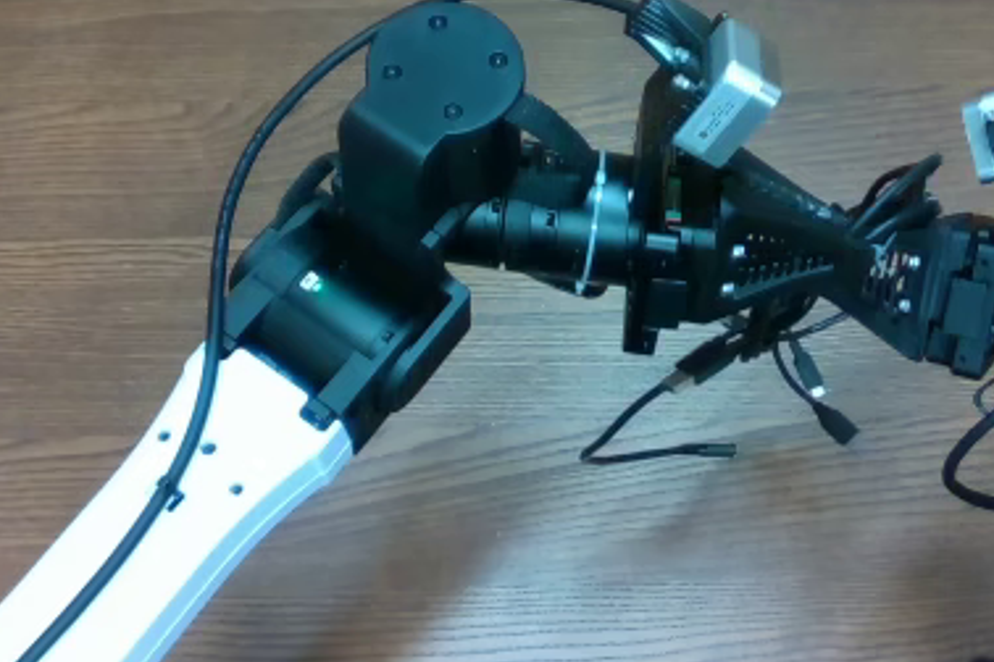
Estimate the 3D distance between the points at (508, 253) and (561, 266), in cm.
2.3
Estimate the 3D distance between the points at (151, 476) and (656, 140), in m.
0.239
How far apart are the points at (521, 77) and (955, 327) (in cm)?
27.1
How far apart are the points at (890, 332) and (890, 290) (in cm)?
5.2
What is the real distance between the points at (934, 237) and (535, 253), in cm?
19.6
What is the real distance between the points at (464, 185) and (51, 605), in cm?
20.6
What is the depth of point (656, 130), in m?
0.509
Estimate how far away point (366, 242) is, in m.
0.492
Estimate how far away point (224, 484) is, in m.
0.431
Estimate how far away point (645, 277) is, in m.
0.466
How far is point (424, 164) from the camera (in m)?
0.413
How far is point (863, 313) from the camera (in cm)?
59.0
